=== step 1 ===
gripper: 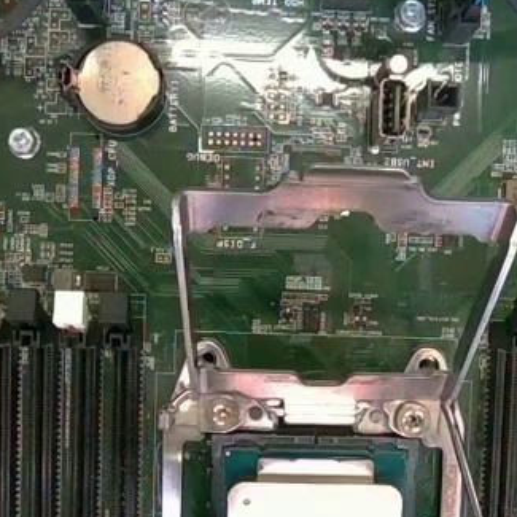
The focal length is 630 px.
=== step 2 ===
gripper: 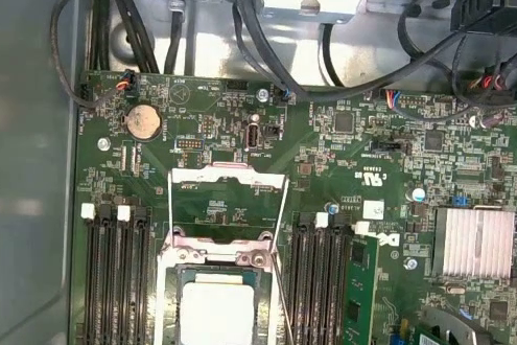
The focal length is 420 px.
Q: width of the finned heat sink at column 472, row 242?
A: About 4.9 centimetres
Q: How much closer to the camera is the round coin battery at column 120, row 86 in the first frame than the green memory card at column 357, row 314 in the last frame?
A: 8.9 centimetres
